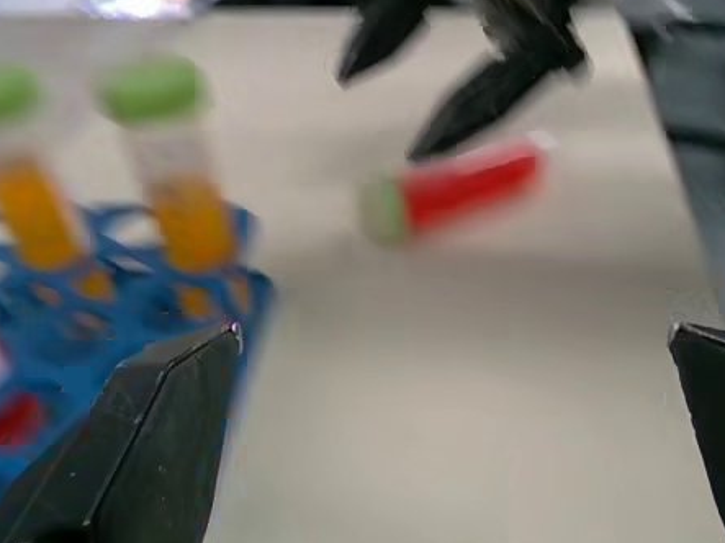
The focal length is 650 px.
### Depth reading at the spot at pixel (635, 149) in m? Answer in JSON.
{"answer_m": 0.402}

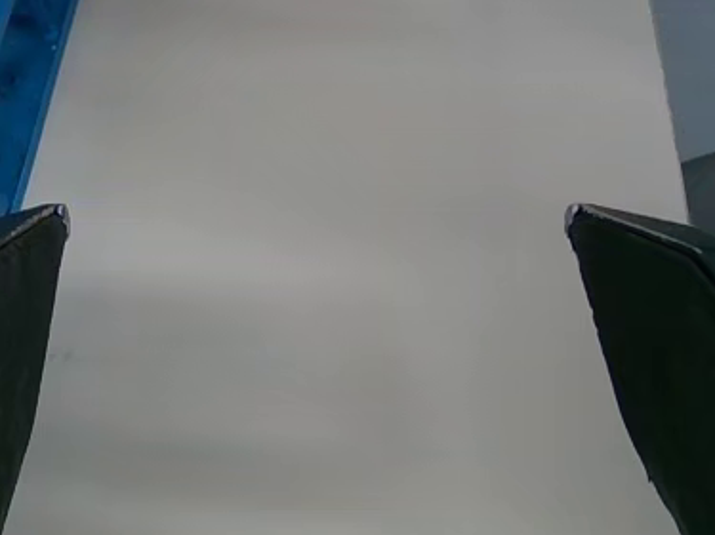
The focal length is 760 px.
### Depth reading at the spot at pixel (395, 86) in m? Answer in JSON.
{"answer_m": 0.254}

